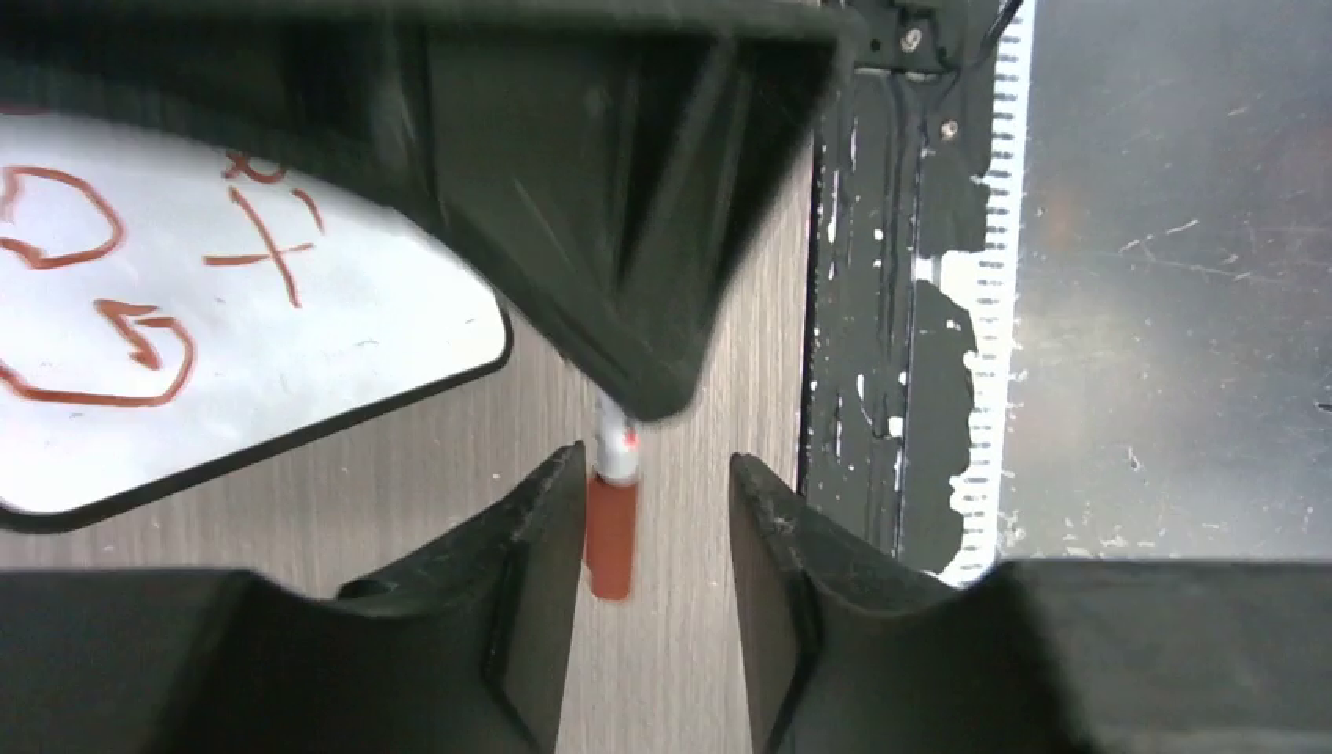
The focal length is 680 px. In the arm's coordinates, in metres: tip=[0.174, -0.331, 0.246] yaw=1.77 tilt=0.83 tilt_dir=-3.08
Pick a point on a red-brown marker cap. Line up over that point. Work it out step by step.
Red-brown marker cap: at (613, 501)
Going straight down, the gripper lands at: (599, 391)
Offset right in the picture ≈ -0.009 m (measured in the arm's xy plane; from this camera angle, the point appears right of the landing spot)
Offset up in the picture ≈ -0.009 m
Picture right, in the arm's axes = (cos(yaw), sin(yaw)) = (cos(1.77), sin(1.77)) = (-0.198, 0.980)
Picture up, in the arm's axes = (-sin(yaw), cos(yaw)) = (-0.980, -0.198)
Move = offset right * picture right + offset up * picture up = -0.009 * (-0.198, 0.980) + (-0.009) * (-0.980, -0.198) = (0.011, -0.007) m
New position = tip + move = (0.174, -0.331) + (0.011, -0.007) = (0.185, -0.338) m
Distance to move = sqrt(0.011^2 + (-0.007)^2) = 0.013 m
Lined up before the move (within 0.02 m)? 0.013 < 0.02, so yes
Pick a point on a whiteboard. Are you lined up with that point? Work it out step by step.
Whiteboard: at (233, 305)
Going straight down, the gripper lands at: (599, 391)
Offset right in the picture ≈ -0.133 m
Offset up in the picture ≈ 0.039 m
Picture right, in the arm's axes = (cos(yaw), sin(yaw)) = (cos(1.77), sin(1.77)) = (-0.198, 0.980)
Picture up, in the arm's axes = (-sin(yaw), cos(yaw)) = (-0.980, -0.198)
Move = offset right * picture right + offset up * picture up = -0.133 * (-0.198, 0.980) + 0.039 * (-0.980, -0.198) = (-0.012, -0.138) m
New position = tip + move = (0.174, -0.331) + (-0.012, -0.138) = (0.162, -0.469) m
Distance to move = sqrt((-0.012)^2 + (-0.138)^2) = 0.139 m
Lined up (within 0.02 m)? 0.139 >= 0.02, so no
